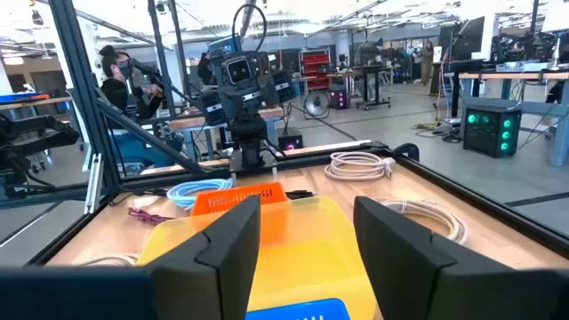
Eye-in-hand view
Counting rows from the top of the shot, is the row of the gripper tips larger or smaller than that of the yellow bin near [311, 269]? The row number is smaller for the gripper tips.
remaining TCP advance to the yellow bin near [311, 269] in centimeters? Approx. 20.5 centimetres.
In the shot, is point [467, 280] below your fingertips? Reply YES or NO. YES.
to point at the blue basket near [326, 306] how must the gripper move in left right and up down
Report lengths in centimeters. Translate 2.7 centimetres right and 14.9 centimetres down.
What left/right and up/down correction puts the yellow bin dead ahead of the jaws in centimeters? Go 2.7 centimetres right and 21.3 centimetres down.
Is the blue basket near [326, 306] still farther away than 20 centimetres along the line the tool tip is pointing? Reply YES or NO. NO
